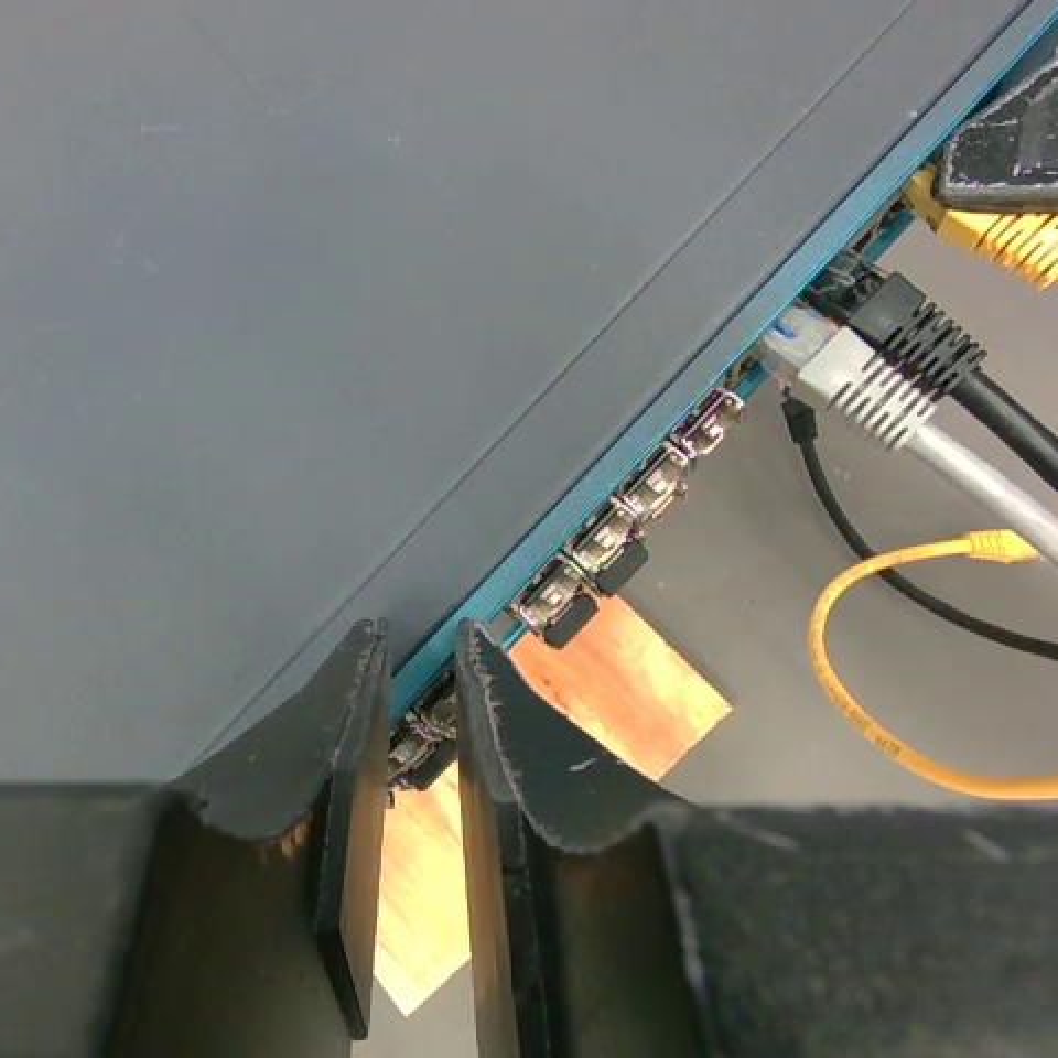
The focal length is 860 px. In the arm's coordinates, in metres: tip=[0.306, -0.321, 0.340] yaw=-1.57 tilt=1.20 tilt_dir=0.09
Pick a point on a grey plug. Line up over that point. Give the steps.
Grey plug: pixel (869, 375)
Going straight down, the gripper lands at: (426, 644)
Gap right in the image ≈ 0.081 m
Gap up in the image ≈ 0.046 m
Image right, in the arm's axes = (cos(yaw), sin(yaw)) = (cos(-1.57), sin(-1.57)) = (0.001, -1.000)
Image up, in the arm's axes = (-sin(yaw), cos(yaw)) = (1.000, 0.001)
Move = gap right · image right + gap up · image up = 0.081 · (0.001, -1.000) + 0.046 · (1.000, 0.001) = (0.046, -0.081) m
Goal = tip + move = (0.306, -0.321) + (0.046, -0.081) = (0.352, -0.402) m
Distance to move = √(0.046² + (-0.081)²) = 0.093 m
Lined up already (within 0.02 m)? 0.093 ≥ 0.02, so no
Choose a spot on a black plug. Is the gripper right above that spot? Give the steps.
Black plug: pixel (911, 329)
Going straight down, the gripper lands at: (426, 644)
Gap right in the image ≈ 0.089 m
Gap up in the image ≈ 0.054 m
Image right, in the arm's axes = (cos(yaw), sin(yaw)) = (cos(-1.57), sin(-1.57)) = (0.001, -1.000)
Image up, in the arm's axes = (-sin(yaw), cos(yaw)) = (1.000, 0.001)
Move = gap right · image right + gap up · image up = 0.089 · (0.001, -1.000) + 0.054 · (1.000, 0.001) = (0.054, -0.089) m
Goal = tip + move = (0.306, -0.321) + (0.054, -0.089) = (0.360, -0.410) m
Distance to move = √(0.054² + (-0.089)²) = 0.104 m
Lined up (within 0.02 m)? 0.104 ≥ 0.02, so no
